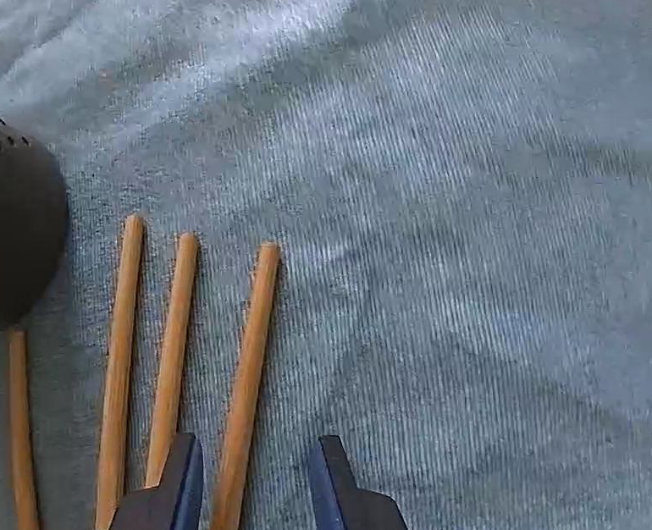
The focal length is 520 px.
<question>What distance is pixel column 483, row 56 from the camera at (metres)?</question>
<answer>approximately 0.14 metres</answer>
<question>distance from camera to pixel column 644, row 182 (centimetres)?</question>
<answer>approximately 12 centimetres</answer>
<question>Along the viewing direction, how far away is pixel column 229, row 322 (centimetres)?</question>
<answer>approximately 13 centimetres</answer>
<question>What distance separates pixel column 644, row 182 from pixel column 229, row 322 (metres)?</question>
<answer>approximately 0.12 metres</answer>
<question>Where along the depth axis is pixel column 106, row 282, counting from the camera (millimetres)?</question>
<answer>approximately 144 millimetres</answer>
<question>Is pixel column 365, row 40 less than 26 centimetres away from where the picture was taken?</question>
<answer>yes</answer>
